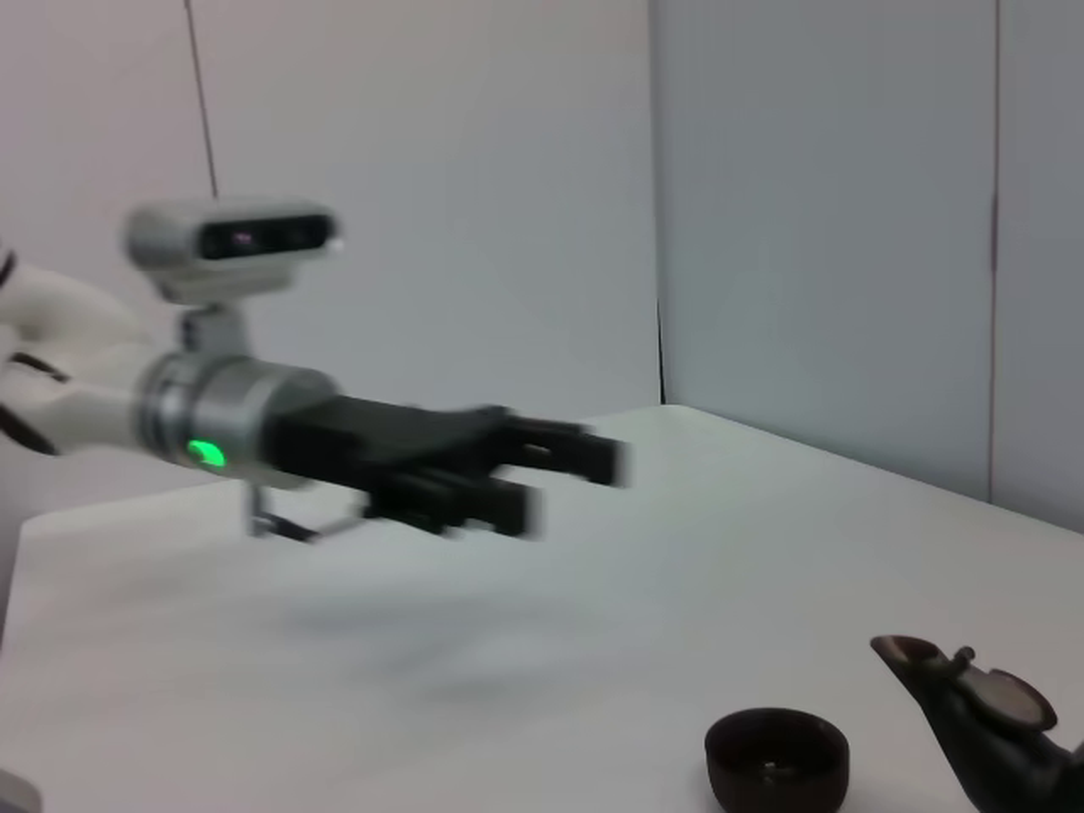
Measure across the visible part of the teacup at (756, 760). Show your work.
Physical size ≈ 5.0 cm
Opposite edges: (707, 760), (849, 760)
Size in pixels = 849 - 707 = 142 px
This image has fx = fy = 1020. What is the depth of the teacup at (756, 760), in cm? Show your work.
Distance = focal length · physical size / size in pixels = 1020 · 5.0 / 142 = 35.9 cm
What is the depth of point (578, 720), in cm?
45.3
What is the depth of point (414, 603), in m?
0.589
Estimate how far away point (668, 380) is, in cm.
103.3
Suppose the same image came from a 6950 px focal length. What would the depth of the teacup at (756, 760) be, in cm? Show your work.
Distance = focal length · physical size / size in pixels = 6950 · 5.0 / 142 = 244.7 cm
